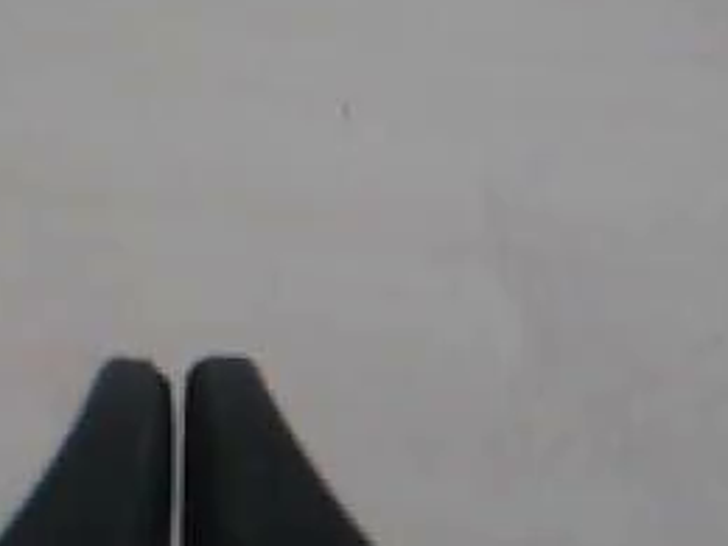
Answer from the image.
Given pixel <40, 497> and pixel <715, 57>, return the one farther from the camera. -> pixel <715, 57>
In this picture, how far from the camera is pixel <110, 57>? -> 21.2 inches
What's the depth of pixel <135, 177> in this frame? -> 18.7 inches
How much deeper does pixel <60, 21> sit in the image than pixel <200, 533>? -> 18.1 inches
